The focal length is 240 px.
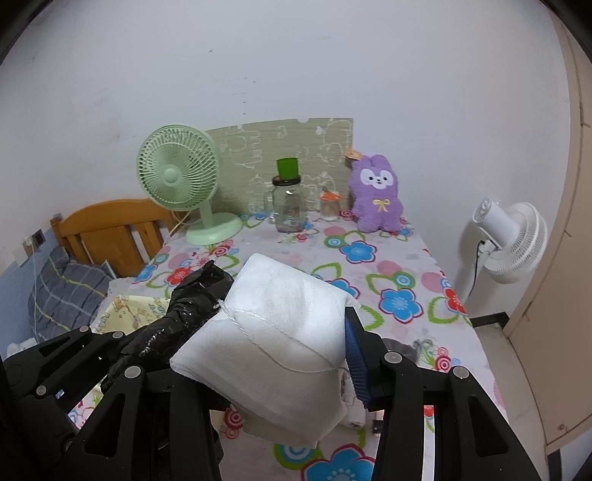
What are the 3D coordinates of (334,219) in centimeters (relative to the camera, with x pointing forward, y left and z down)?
(65.9, -10.8, -6.1)

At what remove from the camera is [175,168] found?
1.458 feet

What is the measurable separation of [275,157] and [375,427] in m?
0.667

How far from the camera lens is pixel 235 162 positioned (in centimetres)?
66.8

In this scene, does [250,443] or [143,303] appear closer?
[250,443]

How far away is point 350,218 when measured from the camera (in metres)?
0.663

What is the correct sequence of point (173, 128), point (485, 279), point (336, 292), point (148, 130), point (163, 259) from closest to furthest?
point (336, 292)
point (173, 128)
point (163, 259)
point (148, 130)
point (485, 279)

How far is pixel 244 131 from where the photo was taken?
619 mm

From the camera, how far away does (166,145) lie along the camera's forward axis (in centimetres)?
42.4

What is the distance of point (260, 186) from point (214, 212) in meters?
0.184

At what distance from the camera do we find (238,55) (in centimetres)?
49.7

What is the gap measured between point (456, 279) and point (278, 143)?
2.897 ft

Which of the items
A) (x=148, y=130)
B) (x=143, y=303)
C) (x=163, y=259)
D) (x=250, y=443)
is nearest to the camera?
(x=250, y=443)

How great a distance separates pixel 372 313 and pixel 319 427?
313mm

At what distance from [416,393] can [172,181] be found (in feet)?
1.768

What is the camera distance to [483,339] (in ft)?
3.043

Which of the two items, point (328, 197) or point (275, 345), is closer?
point (275, 345)

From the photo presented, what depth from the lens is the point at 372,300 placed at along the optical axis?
0.382 m

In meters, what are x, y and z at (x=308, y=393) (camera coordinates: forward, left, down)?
(0.072, -0.005, 0.056)

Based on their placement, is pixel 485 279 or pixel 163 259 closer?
pixel 163 259

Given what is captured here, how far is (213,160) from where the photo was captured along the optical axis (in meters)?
0.470

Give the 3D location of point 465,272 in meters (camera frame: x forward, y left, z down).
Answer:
(0.810, -0.729, 0.128)

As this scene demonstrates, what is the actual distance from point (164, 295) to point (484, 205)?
893mm
